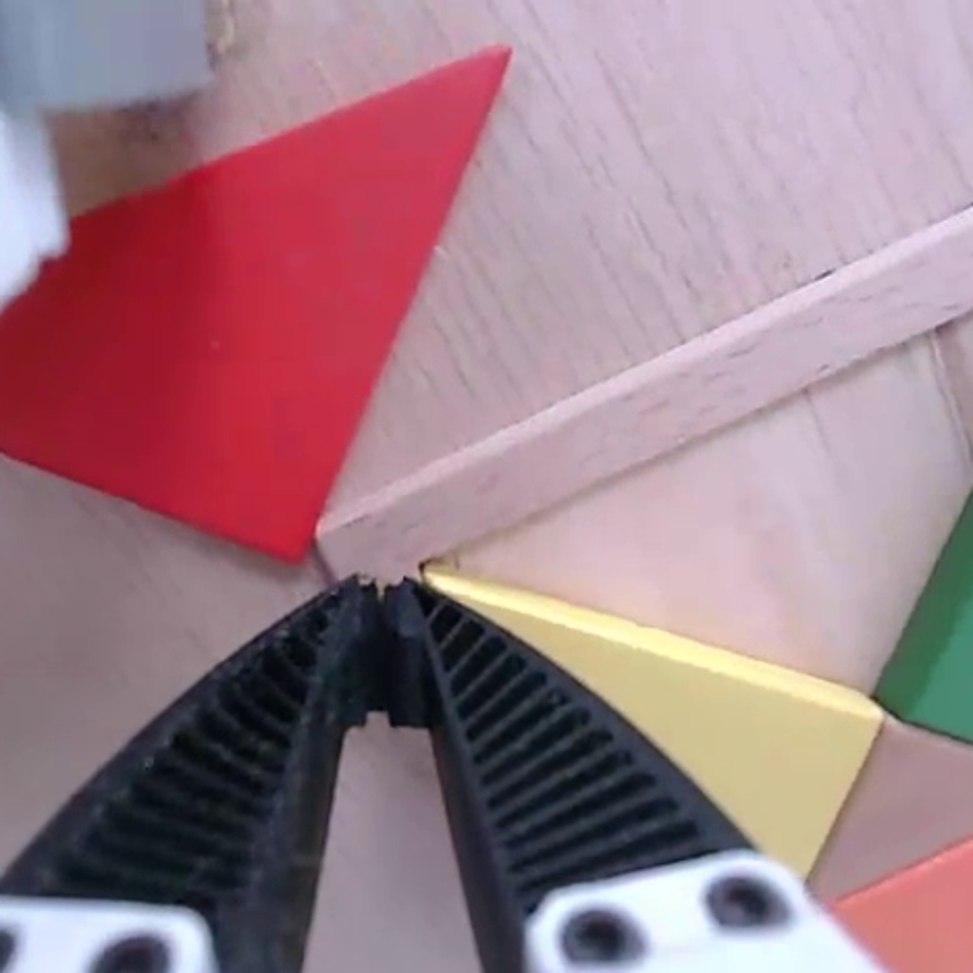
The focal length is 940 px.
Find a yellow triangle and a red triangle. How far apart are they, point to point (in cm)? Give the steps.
Yellow triangle: at (772, 739), depth ≈ 13.5 cm
Red triangle: at (186, 369), depth ≈ 12.4 cm
Gap in the image plane ≈ 9.6 cm
Depth gap = 13.5 - 12.4 = 1.1 cm
Straight-line distance = √(gap in the image plane² + depth gap²) = √(9.6² + 1.1²) = 9.7 cm
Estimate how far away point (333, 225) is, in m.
0.121
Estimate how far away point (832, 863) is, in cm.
14.2
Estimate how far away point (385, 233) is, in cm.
12.2
